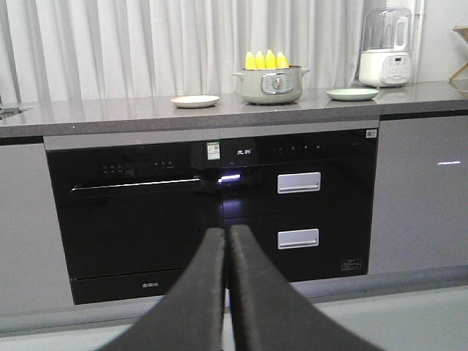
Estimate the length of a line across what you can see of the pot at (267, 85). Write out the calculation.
Actual size ~ 22.7 cm
Opposite edges: (241, 87), (301, 83)
Size in pixels = sqrt((301 - 241)**2 + (87 - 83)**2) = 60 px
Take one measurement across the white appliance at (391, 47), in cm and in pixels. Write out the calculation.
Actual size ~ 21.8 cm
Opposite edges: (362, 47), (409, 47)
Size in pixels = 409 - 362 = 47 px
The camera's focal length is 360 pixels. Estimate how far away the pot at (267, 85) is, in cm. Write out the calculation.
Depth = focal length * actual size / size in pixels = 360 * 22.7 / 60 = 136.2 cm
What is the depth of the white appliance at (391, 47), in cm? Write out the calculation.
Depth = focal length * actual size / size in pixels = 360 * 21.8 / 47 = 167.0 cm
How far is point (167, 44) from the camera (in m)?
1.77
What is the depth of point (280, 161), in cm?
133.7
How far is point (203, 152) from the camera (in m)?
1.29
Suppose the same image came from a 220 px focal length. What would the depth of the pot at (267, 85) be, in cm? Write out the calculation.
Depth = focal length * actual size / size in pixels = 220 * 22.7 / 60 = 83.2 cm
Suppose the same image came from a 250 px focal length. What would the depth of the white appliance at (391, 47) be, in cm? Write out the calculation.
Depth = focal length * actual size / size in pixels = 250 * 21.8 / 47 = 116.0 cm
